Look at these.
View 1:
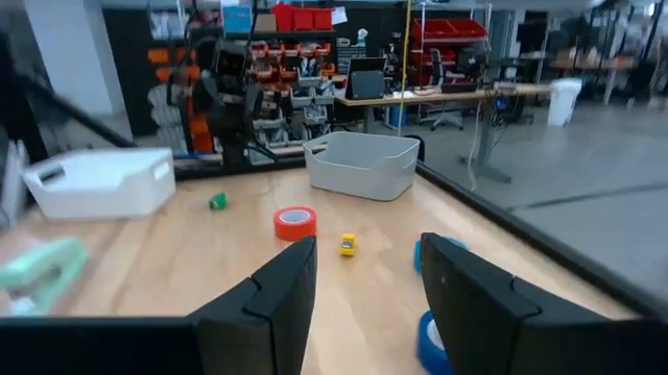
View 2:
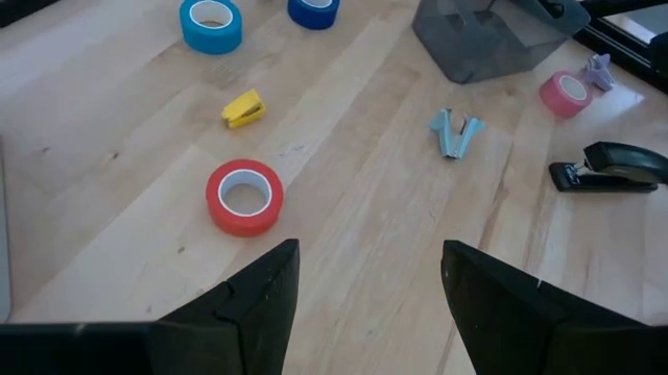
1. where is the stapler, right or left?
Right.
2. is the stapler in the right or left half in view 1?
Left.
